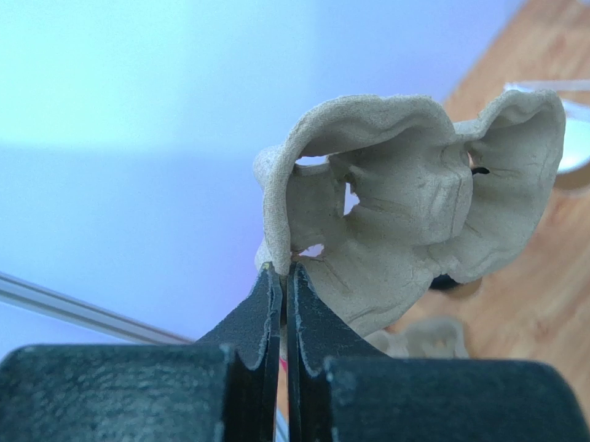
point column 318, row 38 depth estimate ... 66.3 cm
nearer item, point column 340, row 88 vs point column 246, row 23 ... point column 246, row 23
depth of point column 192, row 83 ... 60.0 cm
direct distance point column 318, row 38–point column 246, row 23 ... 13.0 cm
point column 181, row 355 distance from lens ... 3.3 cm
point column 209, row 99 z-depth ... 62.2 cm
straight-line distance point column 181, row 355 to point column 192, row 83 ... 62.5 cm
